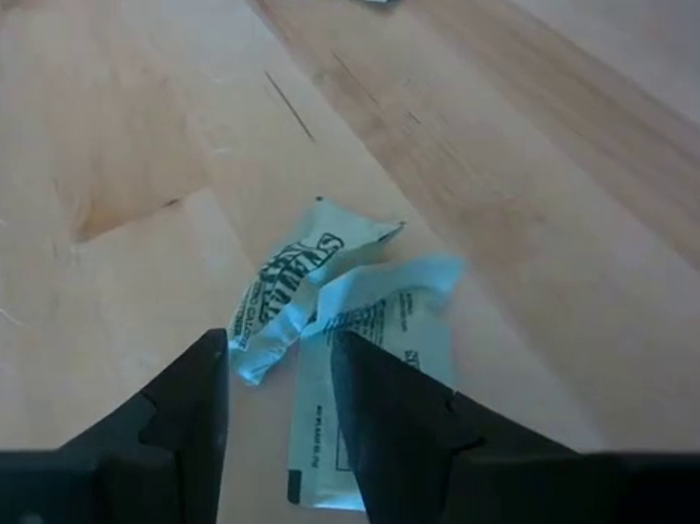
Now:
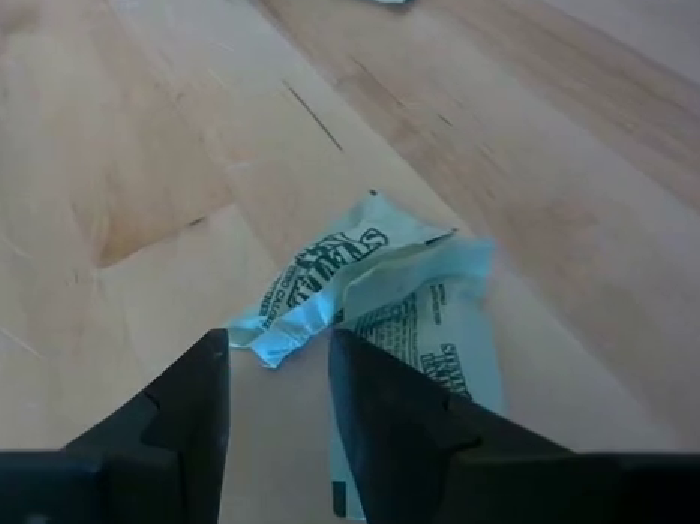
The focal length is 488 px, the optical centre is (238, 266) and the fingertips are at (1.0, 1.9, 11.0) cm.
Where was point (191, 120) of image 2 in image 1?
[174, 105]
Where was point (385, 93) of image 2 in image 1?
[361, 88]
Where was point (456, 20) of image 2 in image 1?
[434, 20]
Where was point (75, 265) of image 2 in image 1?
[54, 240]
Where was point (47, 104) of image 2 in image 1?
[37, 80]
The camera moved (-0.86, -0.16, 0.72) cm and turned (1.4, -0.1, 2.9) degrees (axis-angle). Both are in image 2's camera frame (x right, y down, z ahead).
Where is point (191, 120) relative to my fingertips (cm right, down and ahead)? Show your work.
In image 1: (174, 105)
Lens distortion: small
Corrected for the turn = (174, 105) rotated by (-1.4, 0.1, -2.9) degrees = (168, 122)
Shift in x = 168 - 191 = -23 px
Pixels from centre = 168 - 238 = -70 px
Depth = (focal length * move right - pixels from centre * move ahead) / shift = (488 * (-0.86) - (-70) * 0.72) / (-23) = (-419.68 - (-50.4)) / (-23) = -369.28 / (-23) = 16.1 cm
Right of the camera = (x - centre x) * depth / focal length = (191 - 238) * 16.1 / 488 = -1.6 cm
Down from the camera = (y - centre y) * depth / focal length = (120 - 266) * 16.1 / 488 = -4.8 cm
Offset = (right, down, depth) - fingertips = (-1.6, -4.8, 16.1) - (1.0, 1.9, 11.0) = (-2.6, -6.7, 5.1) cm
If I closed now, would that point be between the fingertips? no
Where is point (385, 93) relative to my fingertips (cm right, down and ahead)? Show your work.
In image 1: (361, 88)
Lens distortion: small
Corrected for the turn = (361, 88) rotated by (-1.4, 0.1, -2.9) degrees = (352, 95)
Shift in x = 352 - 385 = -33 px
Pixels from centre = 352 - 238 = 114 px
Depth = (focal length * move right - pixels from centre * move ahead) / shift = (488 * (-0.86) - 114 * 0.72) / (-33) = (-419.68 - 82.08) / (-33) = -501.76 / (-33) = 15.2 cm
Right of the camera = (x - centre x) * depth / focal length = (385 - 238) * 15.2 / 488 = 4.6 cm
Down from the camera = (y - centre y) * depth / focal length = (93 - 266) * 15.2 / 488 = -5.4 cm
Offset = (right, down, depth) - fingertips = (4.6, -5.4, 15.2) - (1.0, 1.9, 11.0) = (3.6, -7.3, 4.2) cm
If I closed now, would that point be between the fingertips? no
